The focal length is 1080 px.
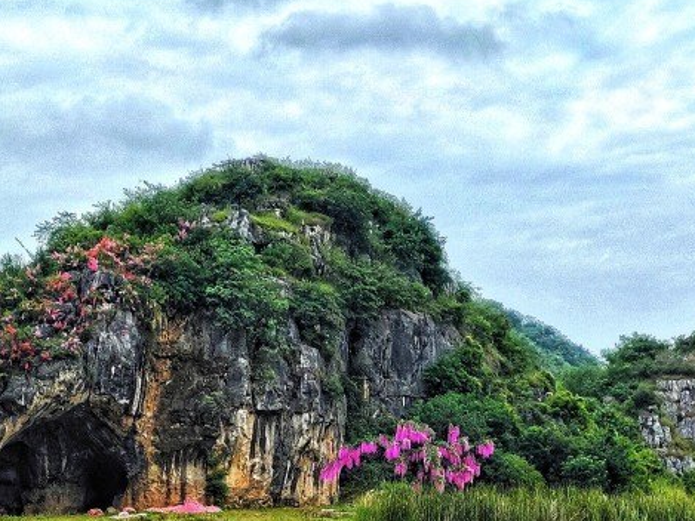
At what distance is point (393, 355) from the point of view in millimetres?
51906

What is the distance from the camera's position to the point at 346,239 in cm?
5636

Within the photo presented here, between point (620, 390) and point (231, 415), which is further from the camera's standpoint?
point (620, 390)

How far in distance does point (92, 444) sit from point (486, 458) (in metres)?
17.1

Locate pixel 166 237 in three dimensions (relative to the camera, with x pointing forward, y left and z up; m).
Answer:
(45.00, 7.59, 0.97)

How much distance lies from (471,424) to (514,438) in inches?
136

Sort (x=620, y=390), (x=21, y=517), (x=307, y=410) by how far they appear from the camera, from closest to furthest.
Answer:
(x=21, y=517) → (x=307, y=410) → (x=620, y=390)

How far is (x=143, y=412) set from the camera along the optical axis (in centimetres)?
4095

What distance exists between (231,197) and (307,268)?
24.4 ft

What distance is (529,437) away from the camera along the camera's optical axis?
5043 centimetres

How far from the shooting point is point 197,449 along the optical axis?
41.6 metres

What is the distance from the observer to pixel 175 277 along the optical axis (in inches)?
1681

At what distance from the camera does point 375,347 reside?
5141 cm

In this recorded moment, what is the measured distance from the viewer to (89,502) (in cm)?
4317

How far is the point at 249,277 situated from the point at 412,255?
19324 mm

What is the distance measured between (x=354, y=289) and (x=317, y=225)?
4745mm

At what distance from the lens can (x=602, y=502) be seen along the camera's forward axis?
30.9 metres

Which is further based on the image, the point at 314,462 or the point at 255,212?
the point at 255,212

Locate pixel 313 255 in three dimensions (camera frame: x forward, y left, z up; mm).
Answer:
(51384, 1629, 247)

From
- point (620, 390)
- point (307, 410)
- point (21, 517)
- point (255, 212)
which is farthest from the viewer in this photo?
point (620, 390)

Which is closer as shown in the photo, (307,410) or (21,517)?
(21,517)

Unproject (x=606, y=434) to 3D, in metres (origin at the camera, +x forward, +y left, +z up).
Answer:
(54.45, -12.99, -8.73)

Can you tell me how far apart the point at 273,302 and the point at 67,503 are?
36.9 ft
